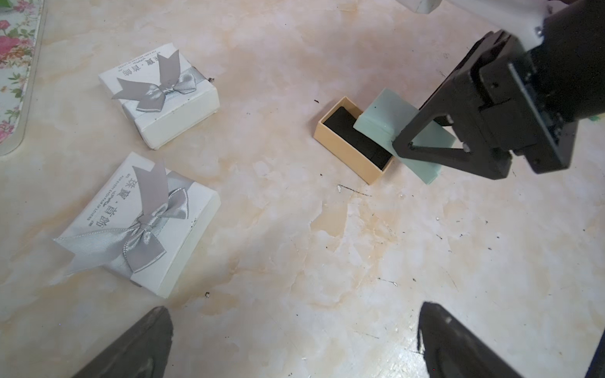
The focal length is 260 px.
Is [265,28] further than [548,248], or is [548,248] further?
[265,28]

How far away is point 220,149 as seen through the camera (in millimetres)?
250

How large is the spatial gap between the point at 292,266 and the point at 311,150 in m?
0.111

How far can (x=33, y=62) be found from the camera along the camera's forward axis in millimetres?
242

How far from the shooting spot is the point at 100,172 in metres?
0.219

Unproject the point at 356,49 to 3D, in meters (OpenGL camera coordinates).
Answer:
(0.072, 0.178, -0.347)

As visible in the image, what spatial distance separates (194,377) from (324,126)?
214 mm

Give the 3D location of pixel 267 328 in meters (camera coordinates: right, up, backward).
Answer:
(-0.026, -0.097, -0.199)

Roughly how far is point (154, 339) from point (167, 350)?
14 mm

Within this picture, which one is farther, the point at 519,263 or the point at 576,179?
the point at 576,179

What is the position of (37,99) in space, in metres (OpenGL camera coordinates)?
(-0.253, 0.080, -0.234)

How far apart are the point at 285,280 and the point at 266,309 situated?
2.4 cm

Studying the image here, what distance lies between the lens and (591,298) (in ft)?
0.860

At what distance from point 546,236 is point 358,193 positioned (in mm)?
202

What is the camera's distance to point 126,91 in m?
0.213

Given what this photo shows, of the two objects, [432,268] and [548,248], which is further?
[548,248]

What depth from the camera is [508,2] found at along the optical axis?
138 mm

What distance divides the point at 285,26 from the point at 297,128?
16.0cm

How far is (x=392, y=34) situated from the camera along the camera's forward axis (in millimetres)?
377

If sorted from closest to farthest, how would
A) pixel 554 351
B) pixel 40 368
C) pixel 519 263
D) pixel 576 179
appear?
pixel 40 368 < pixel 554 351 < pixel 519 263 < pixel 576 179

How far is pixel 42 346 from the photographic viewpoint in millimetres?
169

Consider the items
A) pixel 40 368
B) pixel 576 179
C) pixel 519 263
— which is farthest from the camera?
pixel 576 179

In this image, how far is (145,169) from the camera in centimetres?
18.9
